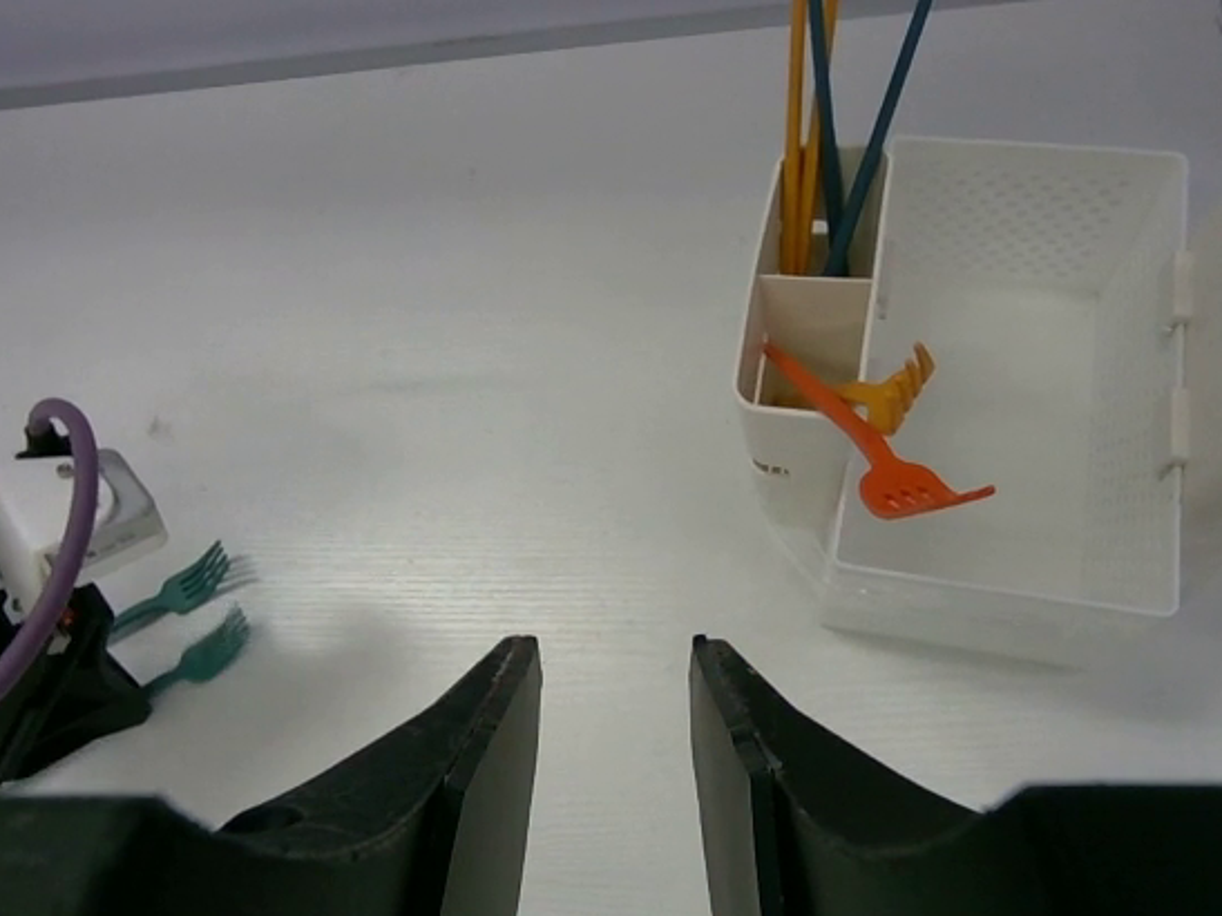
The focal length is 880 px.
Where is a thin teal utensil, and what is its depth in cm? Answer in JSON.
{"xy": [870, 166], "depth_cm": 34.1}
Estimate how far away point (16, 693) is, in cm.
34.7
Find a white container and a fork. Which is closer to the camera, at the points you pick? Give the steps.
White container: pixel (1082, 392), depth: about 43.0 cm
Fork: pixel (188, 586), depth: about 47.3 cm
Depths: 43.0 < 47.3
Closer: white container
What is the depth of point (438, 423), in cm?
48.4
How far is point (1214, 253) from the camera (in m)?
0.32
